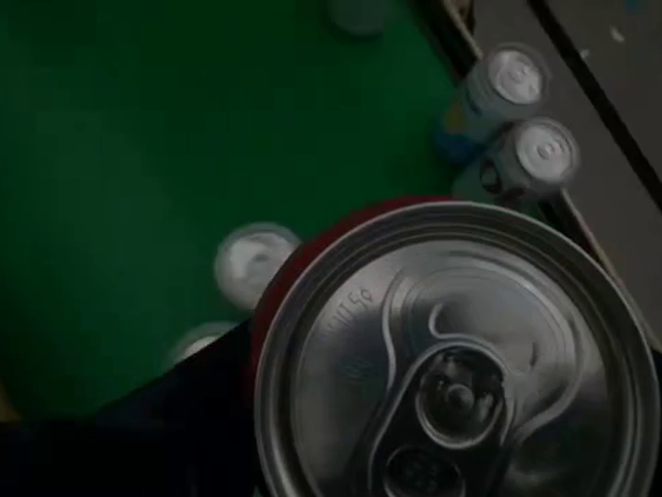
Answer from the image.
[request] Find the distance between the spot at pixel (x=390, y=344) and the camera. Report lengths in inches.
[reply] I'd estimate 2.8 in.
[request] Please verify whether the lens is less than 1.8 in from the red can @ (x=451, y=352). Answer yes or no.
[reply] no
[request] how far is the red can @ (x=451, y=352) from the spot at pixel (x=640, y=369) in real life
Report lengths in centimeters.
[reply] Looks like 3.1 cm.
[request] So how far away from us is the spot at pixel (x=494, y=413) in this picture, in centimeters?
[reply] It's 6.7 cm away.
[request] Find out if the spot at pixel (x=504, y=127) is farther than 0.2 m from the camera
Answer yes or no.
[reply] yes
